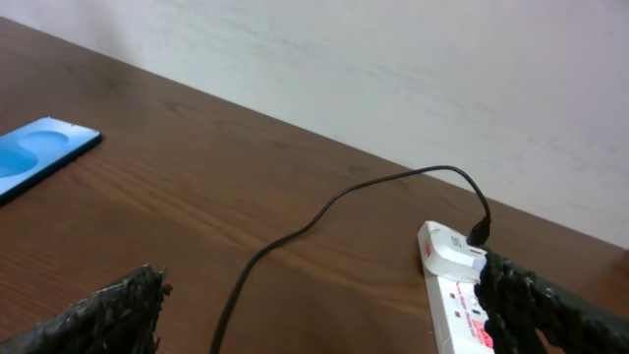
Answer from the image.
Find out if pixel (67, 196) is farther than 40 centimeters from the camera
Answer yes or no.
no
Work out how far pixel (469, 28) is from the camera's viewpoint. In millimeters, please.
501 millimeters
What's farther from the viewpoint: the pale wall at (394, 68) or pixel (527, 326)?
the pale wall at (394, 68)
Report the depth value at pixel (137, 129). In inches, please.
17.8 inches
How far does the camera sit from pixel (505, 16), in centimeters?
48.7 centimeters
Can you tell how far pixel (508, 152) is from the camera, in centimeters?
57.9 centimeters
